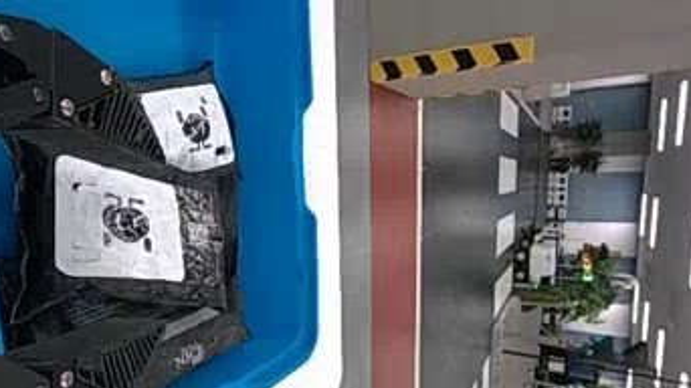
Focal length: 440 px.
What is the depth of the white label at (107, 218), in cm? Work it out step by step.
Real size ≈ 7.2 cm
Edge pixels: (55, 218), (178, 218)
Size in the image = 178 − 55 = 123 px
Depth = focal length × real size ÷ size in the image = 440 × 7.2 ÷ 123 = 25.8 cm
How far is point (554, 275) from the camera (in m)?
8.25
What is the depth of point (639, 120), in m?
10.43
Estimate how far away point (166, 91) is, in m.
0.30
